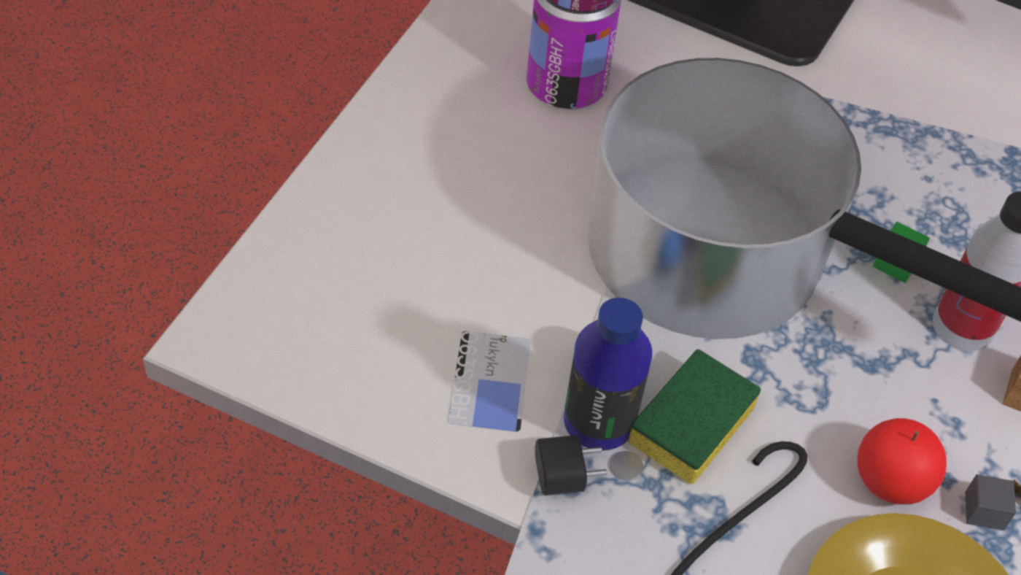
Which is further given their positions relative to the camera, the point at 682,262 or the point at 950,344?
the point at 950,344

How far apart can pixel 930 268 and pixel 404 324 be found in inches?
15.52

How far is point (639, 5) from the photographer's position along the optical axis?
4.369ft

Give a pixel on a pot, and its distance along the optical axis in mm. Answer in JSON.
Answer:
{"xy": [739, 188], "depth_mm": 1183}

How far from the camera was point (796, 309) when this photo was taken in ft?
3.60

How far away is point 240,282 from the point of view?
1095mm

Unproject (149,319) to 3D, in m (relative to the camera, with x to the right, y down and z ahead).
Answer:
(-0.499, 0.044, 1.916)

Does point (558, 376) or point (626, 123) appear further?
point (626, 123)

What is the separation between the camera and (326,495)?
176.3cm

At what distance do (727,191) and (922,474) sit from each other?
0.32 m

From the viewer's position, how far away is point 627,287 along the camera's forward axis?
1.08 meters

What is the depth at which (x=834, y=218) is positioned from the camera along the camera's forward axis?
1.02m

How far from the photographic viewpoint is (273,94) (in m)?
2.20

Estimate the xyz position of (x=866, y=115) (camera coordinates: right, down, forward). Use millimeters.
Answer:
(322, -155, 1255)

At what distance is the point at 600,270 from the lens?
1.11 meters

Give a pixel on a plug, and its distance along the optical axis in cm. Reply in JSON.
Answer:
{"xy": [563, 465], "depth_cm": 97.7}

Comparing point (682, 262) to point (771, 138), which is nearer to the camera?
point (682, 262)

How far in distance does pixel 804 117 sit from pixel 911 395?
0.24 meters

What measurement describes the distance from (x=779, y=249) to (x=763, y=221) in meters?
0.16
